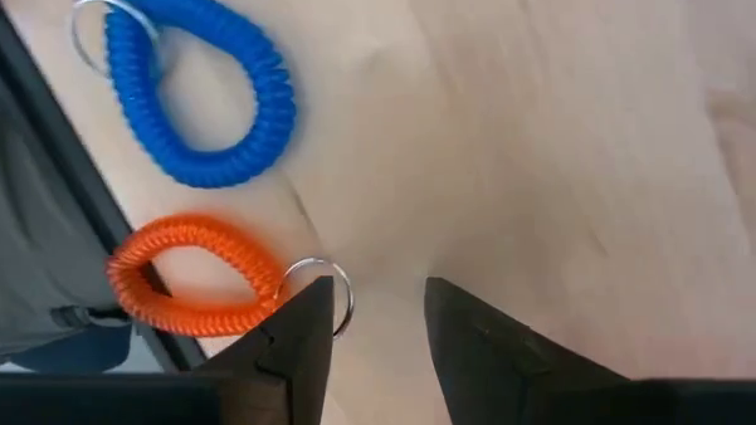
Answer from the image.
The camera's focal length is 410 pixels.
By how much, and which way, is the pale wooden board near (x=506, y=164) off to the side of the gripper? -> 1.1 inches to the right.
In the camera's picture, would you move the gripper up or down to point at the pale wooden board near (x=506, y=164)? -> Up.
What's the depth to the pale wooden board near (x=506, y=164)? -> Approx. 3.8 inches.
